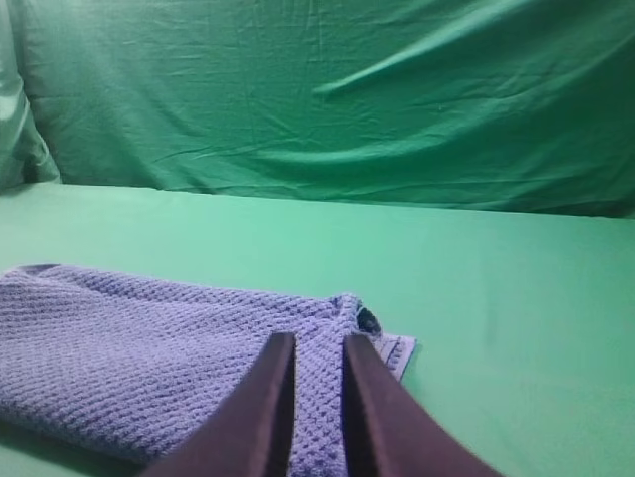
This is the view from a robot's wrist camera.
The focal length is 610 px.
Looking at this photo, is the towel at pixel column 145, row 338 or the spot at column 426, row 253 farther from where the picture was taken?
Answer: The farther one is the spot at column 426, row 253.
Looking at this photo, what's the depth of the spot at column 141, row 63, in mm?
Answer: The spot at column 141, row 63 sits about 952 mm away.
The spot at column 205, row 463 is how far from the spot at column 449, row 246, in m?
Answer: Around 0.619 m.
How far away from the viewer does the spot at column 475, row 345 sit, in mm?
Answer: I'd say 488 mm.
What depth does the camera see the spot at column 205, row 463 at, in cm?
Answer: About 6.8 cm.
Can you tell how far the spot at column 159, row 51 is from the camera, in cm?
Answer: 93.3 cm, roughly.
